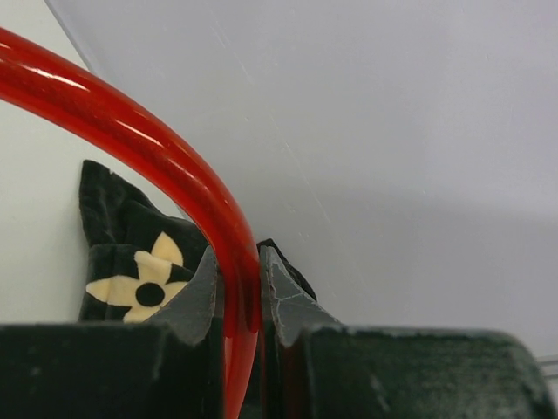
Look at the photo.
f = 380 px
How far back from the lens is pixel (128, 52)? Approx. 633 millimeters.
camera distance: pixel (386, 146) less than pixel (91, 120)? Nope.
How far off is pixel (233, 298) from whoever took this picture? Approx. 91 millimeters.
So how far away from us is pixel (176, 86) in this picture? Approx. 636 millimeters.
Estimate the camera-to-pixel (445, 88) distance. Approx. 537 millimeters.
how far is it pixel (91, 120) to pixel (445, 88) Approx. 552 millimeters.
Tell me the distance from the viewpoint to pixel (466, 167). Approx. 572 millimeters.
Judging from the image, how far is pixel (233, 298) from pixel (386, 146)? Approx. 540 millimeters.
